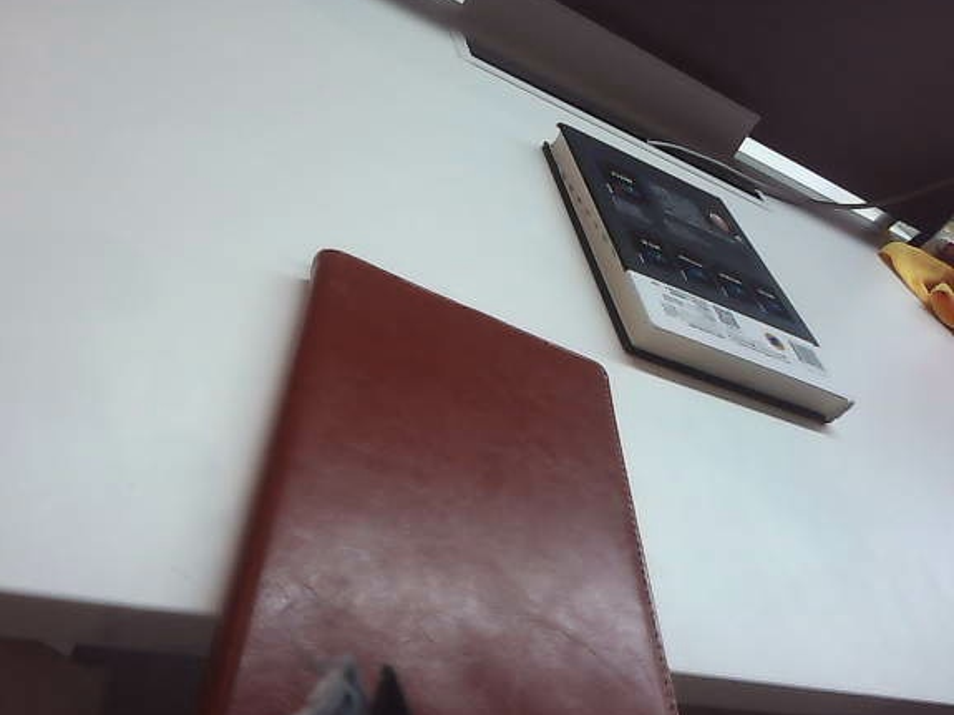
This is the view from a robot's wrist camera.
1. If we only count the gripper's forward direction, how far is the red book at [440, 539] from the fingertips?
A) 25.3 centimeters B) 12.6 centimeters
B
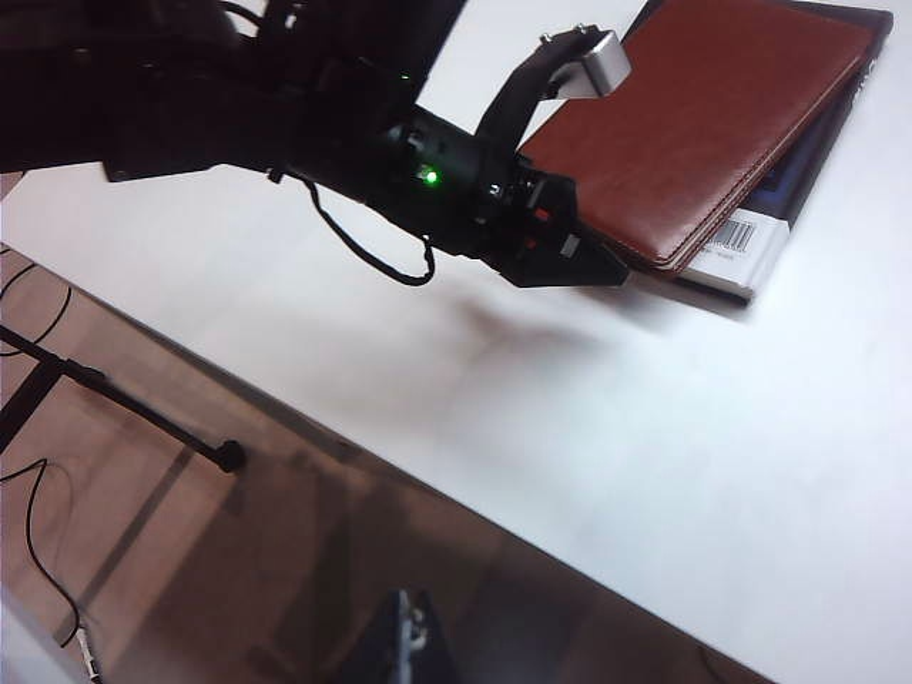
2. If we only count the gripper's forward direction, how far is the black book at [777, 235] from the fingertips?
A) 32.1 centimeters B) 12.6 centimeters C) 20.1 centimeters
A
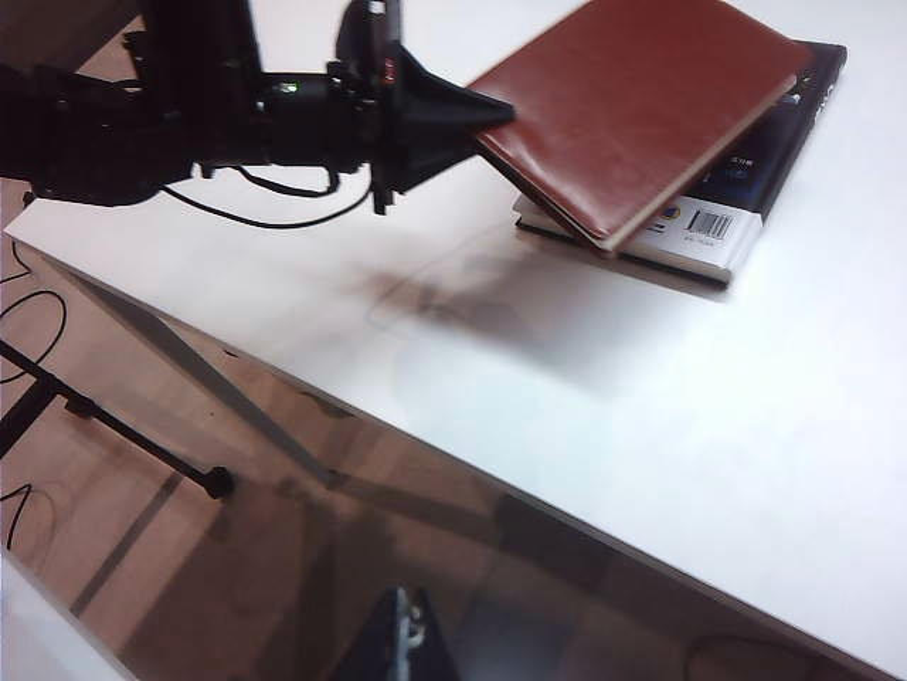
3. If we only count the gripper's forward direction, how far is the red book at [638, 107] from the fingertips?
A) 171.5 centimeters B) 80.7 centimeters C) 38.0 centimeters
C
